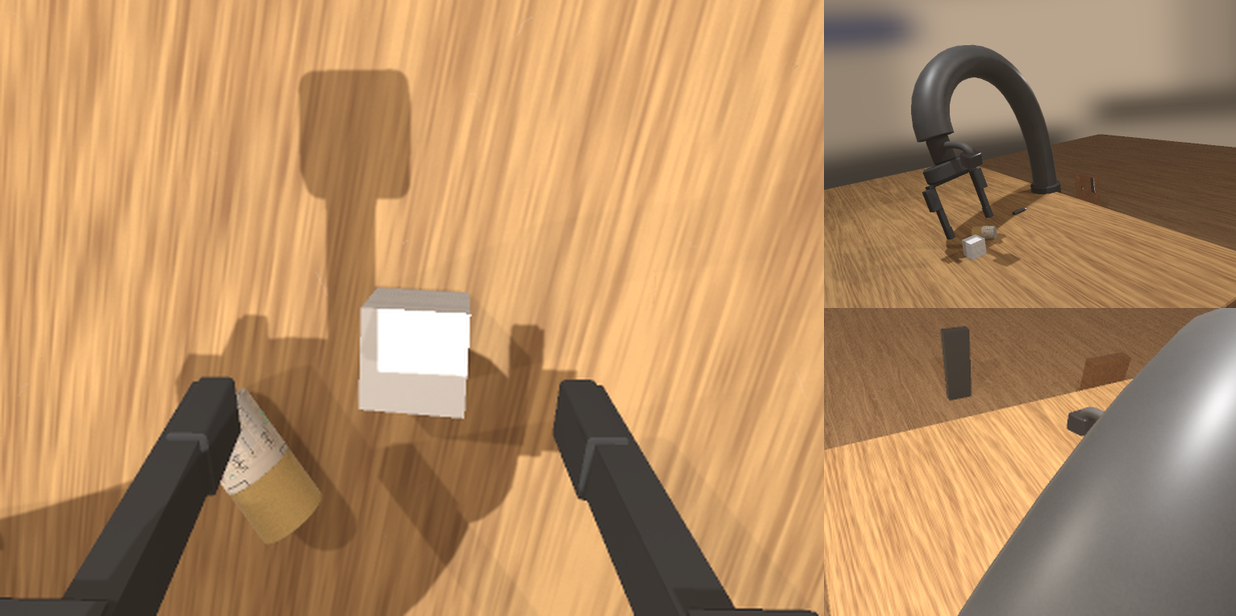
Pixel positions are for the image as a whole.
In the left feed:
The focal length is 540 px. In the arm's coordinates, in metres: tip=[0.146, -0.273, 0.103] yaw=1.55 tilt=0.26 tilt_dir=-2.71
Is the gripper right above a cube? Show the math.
Cube: pixel (414, 352)
Where the gripper would land: (405, 375)
Gap right in the picture ≈ 0.003 m
Gap up in the picture ≈ 0.007 m
Picture right, in the arm's axes = (cos(yaw), sin(yaw)) = (cos(1.55), sin(1.55)) = (0.021, 1.000)
Picture up, in the arm's axes = (-sin(yaw), cos(yaw)) = (-1.000, 0.021)
Move = gap right * picture right + gap up * picture up = 0.003 * (0.021, 1.000) + 0.007 * (-1.000, 0.021) = (-0.007, 0.003) m
Target = tip + move = (0.146, -0.273) + (-0.007, 0.003) = (0.139, -0.270) m
Length of the move = sqrt((-0.007)^2 + 0.003^2) = 0.008 m
Lined up (within 0.02 m)? 0.008 < 0.02, so yes
